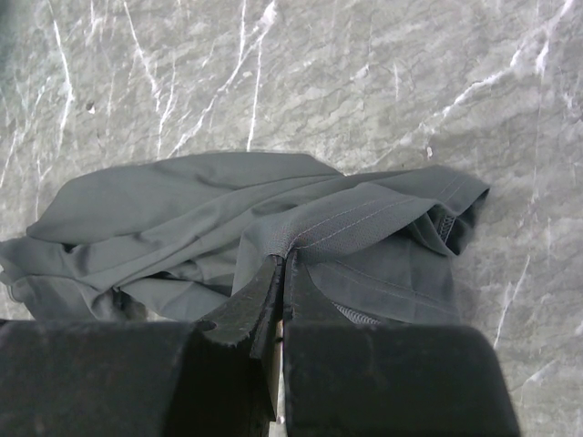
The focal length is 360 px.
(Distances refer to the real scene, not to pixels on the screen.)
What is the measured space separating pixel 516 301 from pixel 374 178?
0.131m

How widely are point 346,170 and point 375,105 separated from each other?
0.056 m

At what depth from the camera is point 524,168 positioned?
24.4cm

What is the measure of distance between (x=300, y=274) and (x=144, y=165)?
0.303 metres

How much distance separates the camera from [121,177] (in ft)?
1.214

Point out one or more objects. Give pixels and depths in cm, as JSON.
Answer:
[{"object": "grey shirt", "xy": [182, 218], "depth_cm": 34.4}]

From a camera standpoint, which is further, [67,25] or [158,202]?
[67,25]

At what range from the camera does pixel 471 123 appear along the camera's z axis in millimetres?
255

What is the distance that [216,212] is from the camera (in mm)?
322

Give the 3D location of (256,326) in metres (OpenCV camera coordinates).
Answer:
(-0.009, 0.023, 0.076)

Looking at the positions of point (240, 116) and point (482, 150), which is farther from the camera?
point (240, 116)

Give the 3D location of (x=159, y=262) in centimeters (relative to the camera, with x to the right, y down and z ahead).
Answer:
(-13.3, 4.4, 34.2)

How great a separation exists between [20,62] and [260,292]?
1.747 ft

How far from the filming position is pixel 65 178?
1.384 ft

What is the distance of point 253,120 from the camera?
0.322 metres

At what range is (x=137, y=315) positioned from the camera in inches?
15.37

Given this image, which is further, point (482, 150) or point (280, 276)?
point (482, 150)

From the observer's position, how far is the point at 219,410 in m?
0.047
